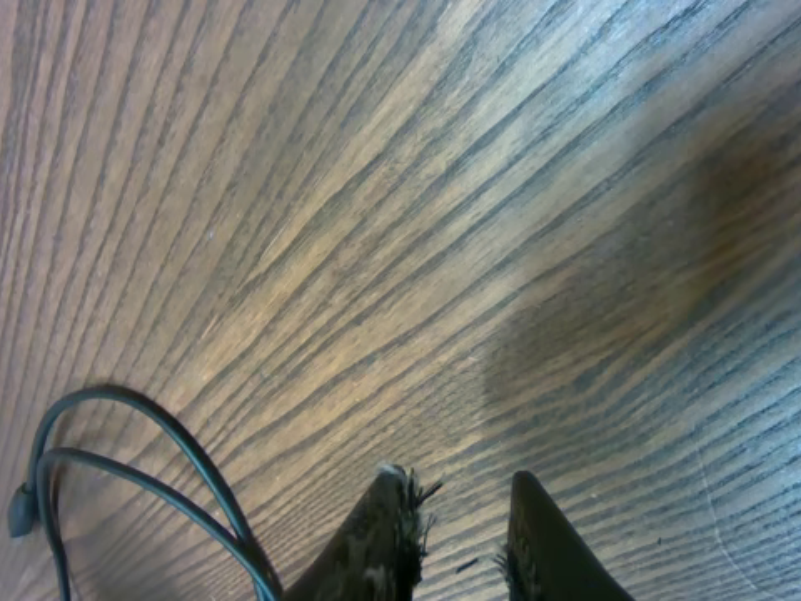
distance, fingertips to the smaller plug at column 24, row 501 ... 10.7 inches
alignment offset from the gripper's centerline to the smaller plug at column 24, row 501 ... left 8.3 inches, then down 4.8 inches
